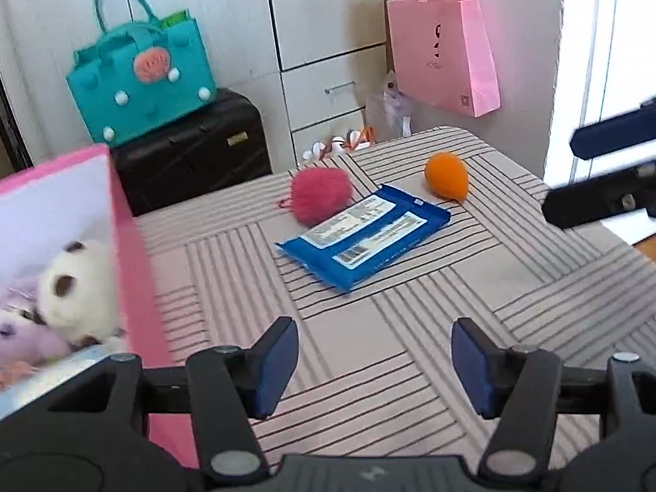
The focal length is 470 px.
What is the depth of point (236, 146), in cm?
102.0
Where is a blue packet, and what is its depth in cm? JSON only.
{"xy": [355, 243], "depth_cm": 39.1}
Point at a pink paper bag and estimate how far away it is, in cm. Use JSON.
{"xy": [442, 53], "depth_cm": 101.8}
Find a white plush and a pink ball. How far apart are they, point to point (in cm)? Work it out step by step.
White plush: pixel (79, 303), depth ≈ 28.9 cm
Pink ball: pixel (320, 192), depth ≈ 42.7 cm
Difference across the image ≈ 18.6 cm
Depth difference = 42.7 − 28.9 = 13.8 cm
Distance = √(difference across the image² + depth difference²) = √(18.6² + 13.8²) = 23.2 cm
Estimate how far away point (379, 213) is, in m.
0.429
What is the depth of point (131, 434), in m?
0.062
